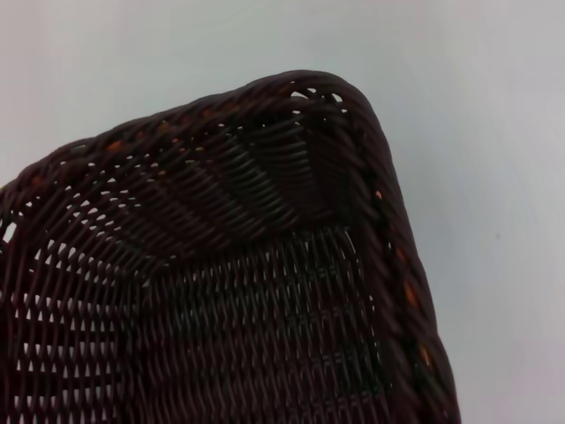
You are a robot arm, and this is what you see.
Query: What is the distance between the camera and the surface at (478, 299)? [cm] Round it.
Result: From where the picture was taken, the surface at (478, 299) is about 28 cm away.
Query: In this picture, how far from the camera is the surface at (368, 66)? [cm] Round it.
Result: From the viewpoint of this photo, the surface at (368, 66) is 33 cm away.
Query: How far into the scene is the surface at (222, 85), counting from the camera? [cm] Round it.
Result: The surface at (222, 85) has a depth from the camera of 36 cm.
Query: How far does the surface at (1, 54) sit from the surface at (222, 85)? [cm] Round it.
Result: Measured in 3D, the distance from the surface at (222, 85) to the surface at (1, 54) is 20 cm.
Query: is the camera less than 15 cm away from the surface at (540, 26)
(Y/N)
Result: N.
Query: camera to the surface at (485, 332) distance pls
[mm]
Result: The range from the camera to the surface at (485, 332) is 279 mm.
